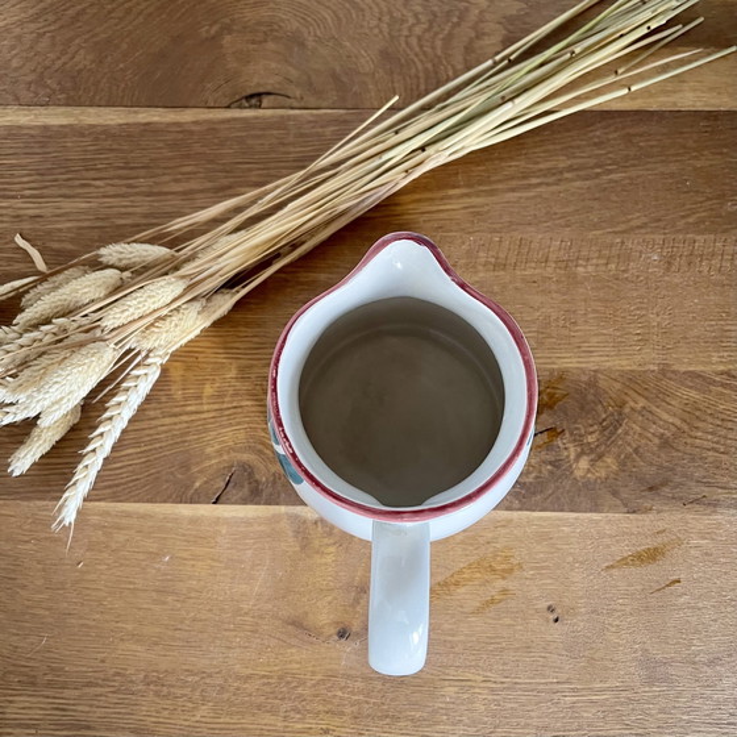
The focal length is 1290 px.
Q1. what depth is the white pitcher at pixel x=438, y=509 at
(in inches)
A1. 19.7 inches

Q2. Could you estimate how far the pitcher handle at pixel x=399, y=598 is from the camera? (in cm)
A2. 50.6 centimetres

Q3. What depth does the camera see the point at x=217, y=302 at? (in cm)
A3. 60.7 centimetres

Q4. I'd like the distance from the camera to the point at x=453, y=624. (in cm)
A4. 61.5 centimetres

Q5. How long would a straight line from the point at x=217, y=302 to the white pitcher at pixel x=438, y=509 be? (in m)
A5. 0.169 metres

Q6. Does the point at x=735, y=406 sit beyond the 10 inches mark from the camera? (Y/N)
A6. Y

